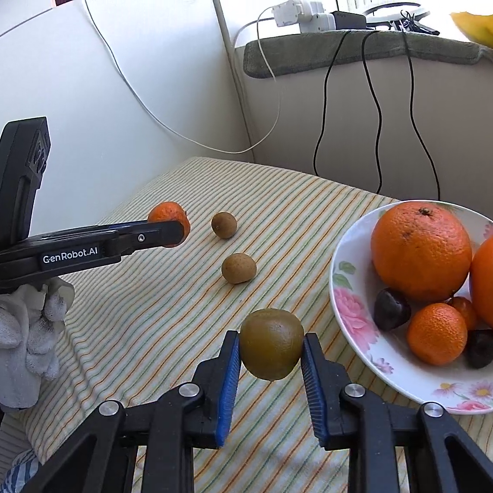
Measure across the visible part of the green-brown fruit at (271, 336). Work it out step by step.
Real size: about 3.4 cm
Opposite edges: (271, 308), (271, 381)
Apparent size = 381 - 308 = 73 px
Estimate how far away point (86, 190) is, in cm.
34.0
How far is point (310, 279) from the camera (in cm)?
21.1
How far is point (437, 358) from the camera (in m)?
0.121
